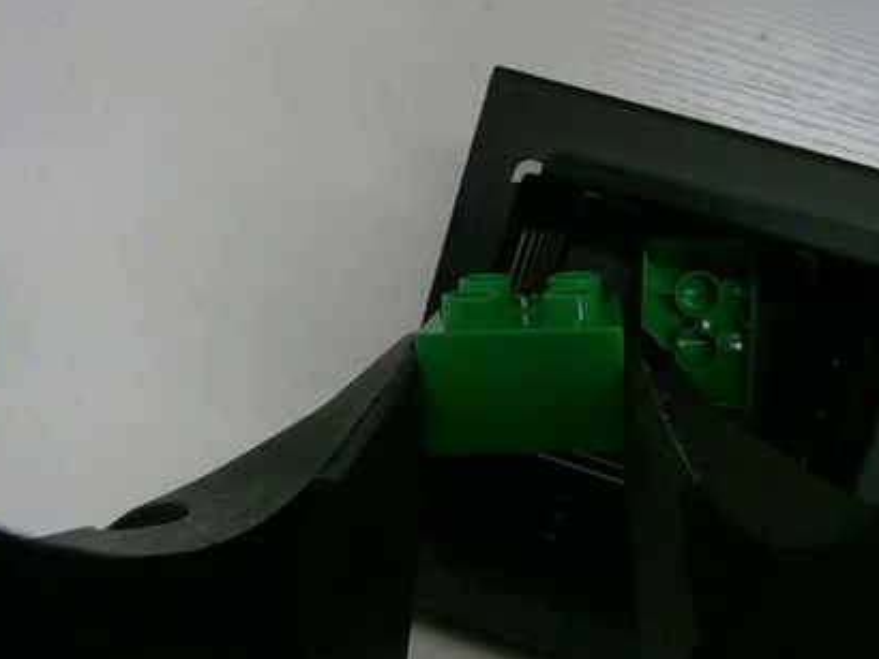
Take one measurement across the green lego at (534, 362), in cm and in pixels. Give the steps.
True span ≈ 3.1 cm
Edge pixels: (419, 362), (622, 362)
Apparent span = 622 − 419 = 203 px
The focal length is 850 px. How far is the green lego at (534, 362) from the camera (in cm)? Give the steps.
Depth = focal length × true span ÷ apparent span = 850 × 3.1 ÷ 203 = 13.0 cm
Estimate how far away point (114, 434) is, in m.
0.318
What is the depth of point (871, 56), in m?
0.276
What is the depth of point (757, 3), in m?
0.280
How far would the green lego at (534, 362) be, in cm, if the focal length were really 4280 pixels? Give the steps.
Depth = focal length × true span ÷ apparent span = 4280 × 3.1 ÷ 203 = 65.4 cm
